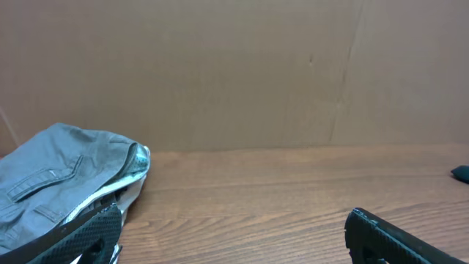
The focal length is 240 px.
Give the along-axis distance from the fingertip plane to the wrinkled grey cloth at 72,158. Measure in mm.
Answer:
283 mm
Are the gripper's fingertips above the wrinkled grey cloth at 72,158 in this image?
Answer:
No
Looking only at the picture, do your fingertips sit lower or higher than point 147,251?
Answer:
Higher
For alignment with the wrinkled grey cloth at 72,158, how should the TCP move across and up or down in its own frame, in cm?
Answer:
Left 29 cm and down 15 cm
